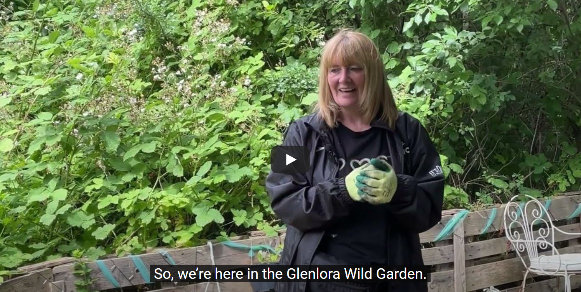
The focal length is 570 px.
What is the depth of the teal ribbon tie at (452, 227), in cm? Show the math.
Edge pixels: (465, 209), (438, 241)
True size ≈ 27.2 cm
Apparent size = √((465 − 438)² + (241 − 209)²) = 42 px
Distance = focal length × true size / apparent size = 570 × 27.2 / 42 = 369.1 cm
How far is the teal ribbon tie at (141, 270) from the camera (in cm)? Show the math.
Edge pixels: (132, 255), (150, 282)
True size ≈ 15.2 cm
Apparent size = √((150 − 132)² + (282 − 255)²) = 32 px
Distance = focal length × true size / apparent size = 570 × 15.2 / 32 = 270.8 cm
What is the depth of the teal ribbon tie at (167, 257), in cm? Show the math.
Edge pixels: (160, 250), (174, 264)
True size ≈ 9.7 cm
Apparent size = √((174 − 160)² + (264 − 250)²) = 20 px
Distance = focal length × true size / apparent size = 570 × 9.7 / 20 = 276.4 cm
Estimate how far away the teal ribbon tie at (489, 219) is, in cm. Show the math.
Edge pixels: (496, 207), (483, 234)
True size ≈ 20.3 cm
Apparent size = √((496 − 483)² + (234 − 207)²) = 30 px
Distance = focal length × true size / apparent size = 570 × 20.3 / 30 = 385.7 cm
